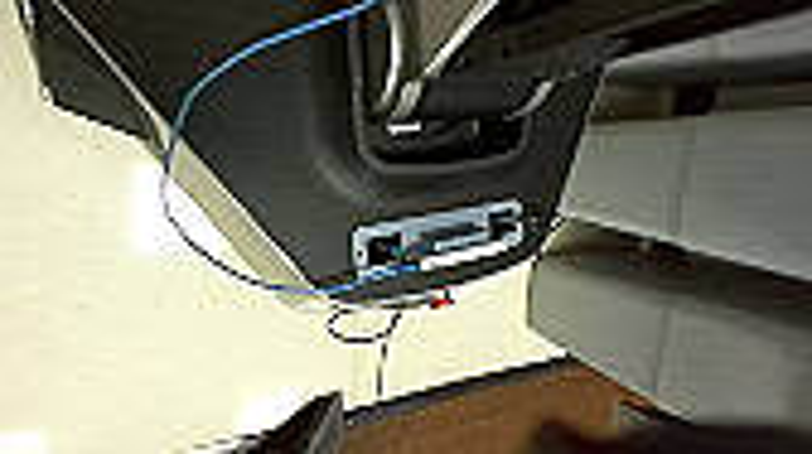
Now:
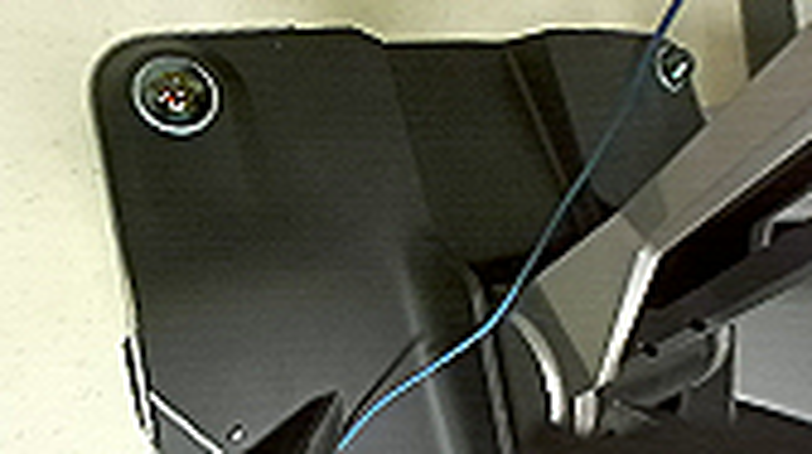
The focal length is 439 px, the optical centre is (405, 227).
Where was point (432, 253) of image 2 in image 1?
out of view
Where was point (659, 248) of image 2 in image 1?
out of view
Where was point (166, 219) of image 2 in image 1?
out of view
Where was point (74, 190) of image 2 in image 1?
out of view
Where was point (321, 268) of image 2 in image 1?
out of view
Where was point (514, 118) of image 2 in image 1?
out of view
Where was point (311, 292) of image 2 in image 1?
out of view
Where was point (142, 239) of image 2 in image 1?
out of view
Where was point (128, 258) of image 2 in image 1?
out of view
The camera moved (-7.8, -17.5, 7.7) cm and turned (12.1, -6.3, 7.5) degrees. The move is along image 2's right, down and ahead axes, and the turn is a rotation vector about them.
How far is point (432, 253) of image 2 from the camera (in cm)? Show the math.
Match in image 1: out of view, so can't triangulate
Estimated depth ≈ 34.7 cm
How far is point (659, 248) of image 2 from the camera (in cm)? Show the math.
Match in image 1: out of view, so can't triangulate
Estimated depth ≈ 23.8 cm
